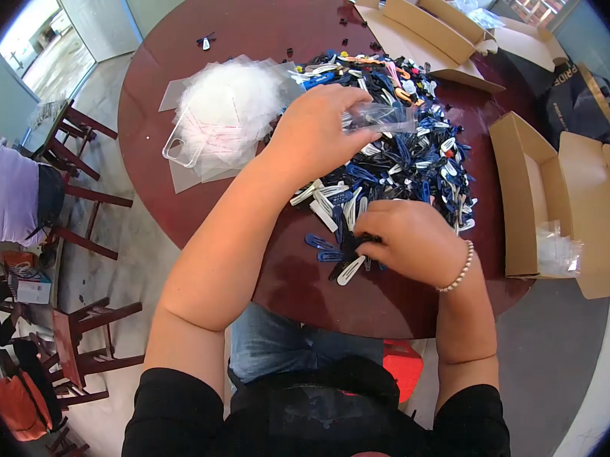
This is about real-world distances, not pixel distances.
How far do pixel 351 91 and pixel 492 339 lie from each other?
1.147 ft

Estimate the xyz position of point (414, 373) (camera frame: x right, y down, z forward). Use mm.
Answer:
(492, 658, 825)

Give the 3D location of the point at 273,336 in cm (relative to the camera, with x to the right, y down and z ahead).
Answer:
(-7.0, 23.8, 47.7)

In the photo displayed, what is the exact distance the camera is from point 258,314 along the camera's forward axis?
0.494 m

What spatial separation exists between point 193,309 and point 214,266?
55 mm

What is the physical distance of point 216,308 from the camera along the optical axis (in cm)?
22.9

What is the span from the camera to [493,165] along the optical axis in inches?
14.26

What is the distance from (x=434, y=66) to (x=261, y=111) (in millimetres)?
495

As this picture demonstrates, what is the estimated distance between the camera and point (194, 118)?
299mm

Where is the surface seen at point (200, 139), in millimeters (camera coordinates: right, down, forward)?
(-152, -129, 298)

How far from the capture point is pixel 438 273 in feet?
0.637

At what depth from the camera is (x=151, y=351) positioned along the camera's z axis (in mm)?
188

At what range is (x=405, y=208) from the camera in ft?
0.703

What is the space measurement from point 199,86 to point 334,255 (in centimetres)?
33.2

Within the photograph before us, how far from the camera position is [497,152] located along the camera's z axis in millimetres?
332

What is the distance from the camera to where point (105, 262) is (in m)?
0.991
